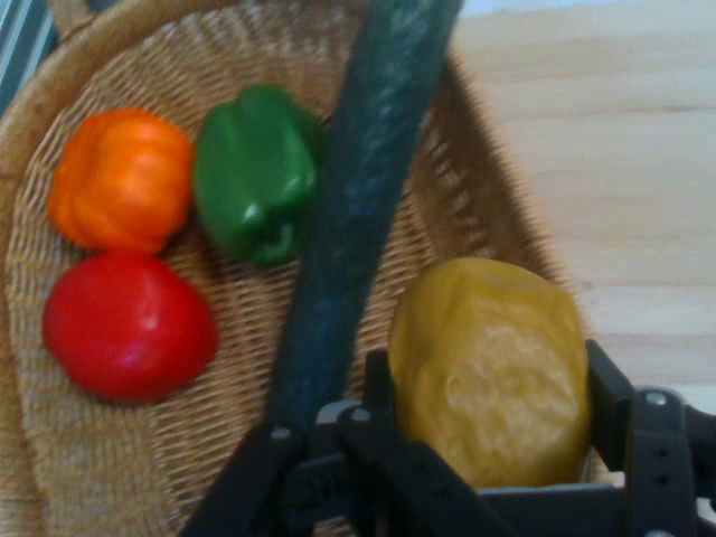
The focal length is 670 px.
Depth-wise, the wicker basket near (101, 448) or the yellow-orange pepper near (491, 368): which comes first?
the yellow-orange pepper

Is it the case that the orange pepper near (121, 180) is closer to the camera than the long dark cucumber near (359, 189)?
nope

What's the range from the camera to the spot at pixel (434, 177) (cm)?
35.5 cm

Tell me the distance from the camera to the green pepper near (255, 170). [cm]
31.6 cm

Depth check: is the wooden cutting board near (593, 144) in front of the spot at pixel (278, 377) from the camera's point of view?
nope

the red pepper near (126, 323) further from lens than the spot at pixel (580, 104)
nope

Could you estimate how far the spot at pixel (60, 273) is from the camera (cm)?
37.2 cm

